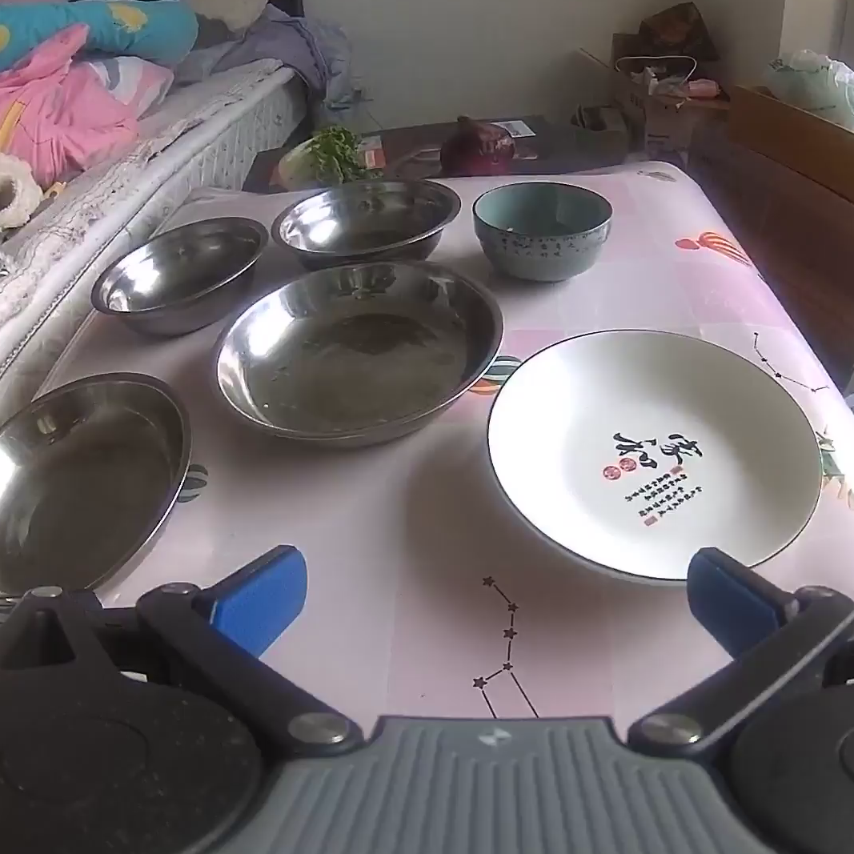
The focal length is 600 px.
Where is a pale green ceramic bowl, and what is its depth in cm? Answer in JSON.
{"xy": [536, 218], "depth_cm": 50.5}
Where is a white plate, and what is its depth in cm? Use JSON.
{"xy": [732, 450], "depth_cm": 32.6}
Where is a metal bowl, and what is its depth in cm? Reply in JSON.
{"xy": [66, 493], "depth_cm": 32.3}
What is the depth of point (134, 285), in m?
0.467
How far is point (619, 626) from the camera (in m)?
0.262
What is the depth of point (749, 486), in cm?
30.5
